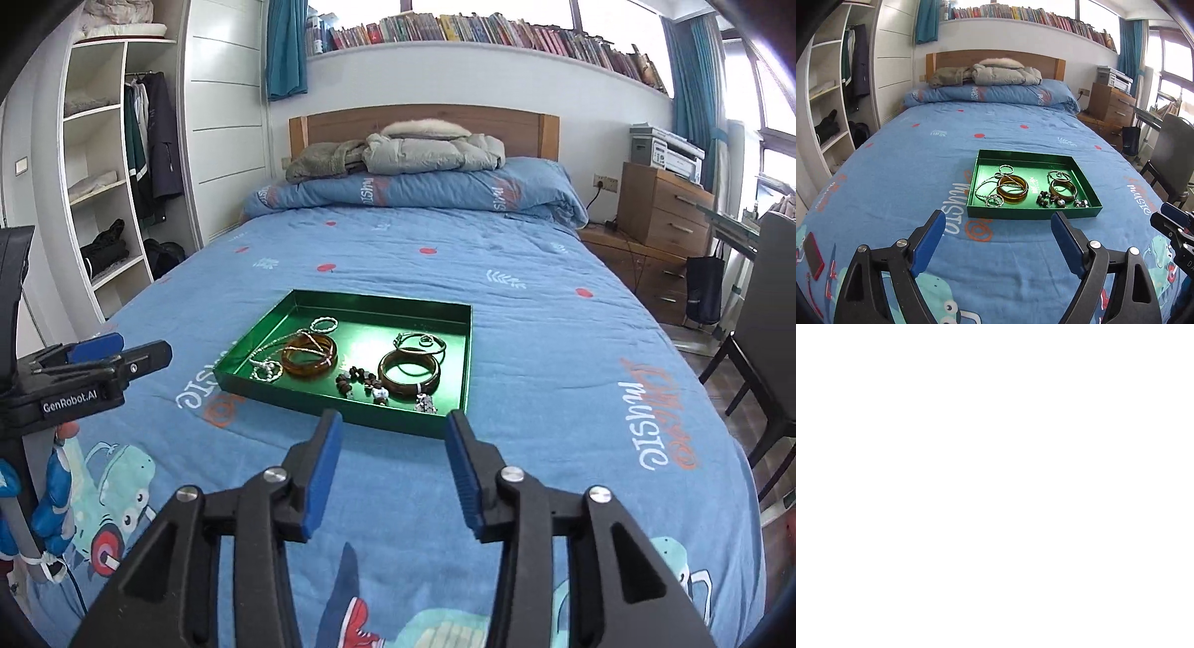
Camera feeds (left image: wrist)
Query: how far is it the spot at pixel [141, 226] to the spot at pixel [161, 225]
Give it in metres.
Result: 0.321 m
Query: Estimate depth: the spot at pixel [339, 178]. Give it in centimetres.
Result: 120.5 cm
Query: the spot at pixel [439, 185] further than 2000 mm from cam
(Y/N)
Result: N
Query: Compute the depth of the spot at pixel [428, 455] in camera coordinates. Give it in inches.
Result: 10.8 in
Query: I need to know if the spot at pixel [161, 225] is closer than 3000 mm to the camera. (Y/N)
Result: Y
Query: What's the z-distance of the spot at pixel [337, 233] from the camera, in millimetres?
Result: 904 mm
